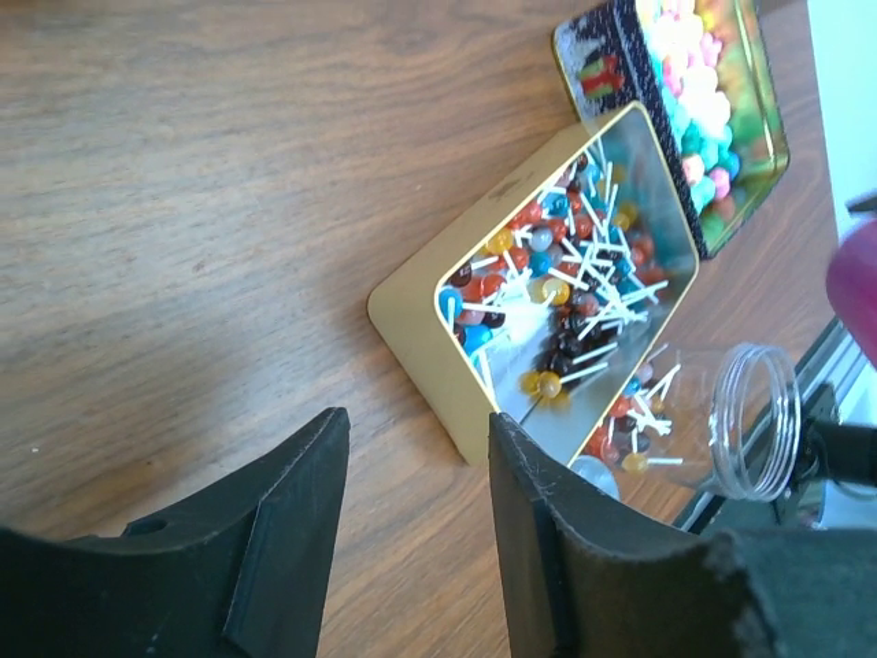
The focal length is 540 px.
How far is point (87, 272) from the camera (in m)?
0.175
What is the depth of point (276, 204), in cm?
21.6
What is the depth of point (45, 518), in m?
0.168
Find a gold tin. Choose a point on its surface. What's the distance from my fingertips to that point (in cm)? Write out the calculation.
Where the fingertips would meet: at (417, 421), depth ~ 14.8 cm
Gold tin: at (403, 305), depth ~ 22.0 cm
Ahead = object depth - fingertip depth = 22.0 - 14.8 = 7.2 cm
Right of the fingertips ~ -1.0 cm
Down from the fingertips ~ -3.6 cm
Distance = sqrt(ahead**2 + right**2 + down**2) = sqrt(7.2**2 + (-1.0)**2 + (-3.6)**2) = 8.1 cm
